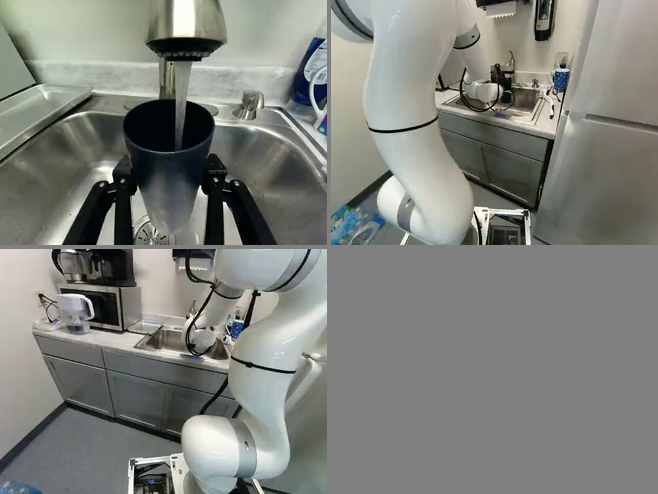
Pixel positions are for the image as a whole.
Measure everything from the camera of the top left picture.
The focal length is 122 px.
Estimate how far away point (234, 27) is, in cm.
29.2
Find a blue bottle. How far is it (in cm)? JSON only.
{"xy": [302, 83], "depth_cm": 28.1}
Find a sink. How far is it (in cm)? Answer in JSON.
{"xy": [60, 168], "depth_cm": 31.0}
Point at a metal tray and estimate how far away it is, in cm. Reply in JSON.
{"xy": [40, 107], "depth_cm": 35.2}
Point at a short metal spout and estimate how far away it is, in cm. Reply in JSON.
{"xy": [248, 105], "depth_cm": 28.3}
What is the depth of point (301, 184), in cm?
21.7
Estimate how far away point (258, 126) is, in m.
0.278
